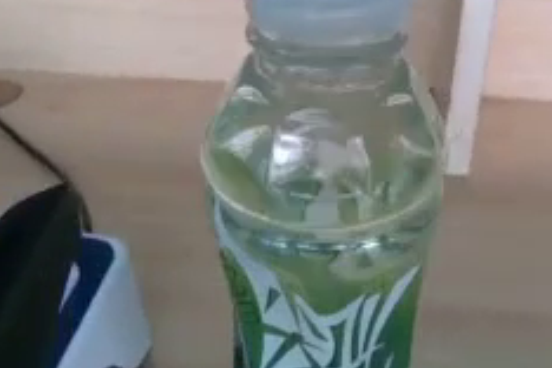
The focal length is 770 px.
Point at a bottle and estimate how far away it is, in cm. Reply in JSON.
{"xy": [324, 130], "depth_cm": 18.6}
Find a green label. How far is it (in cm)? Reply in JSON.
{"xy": [324, 317], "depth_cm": 21.3}
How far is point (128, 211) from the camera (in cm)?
47.2
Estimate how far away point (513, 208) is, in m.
0.472
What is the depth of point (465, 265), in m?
0.432
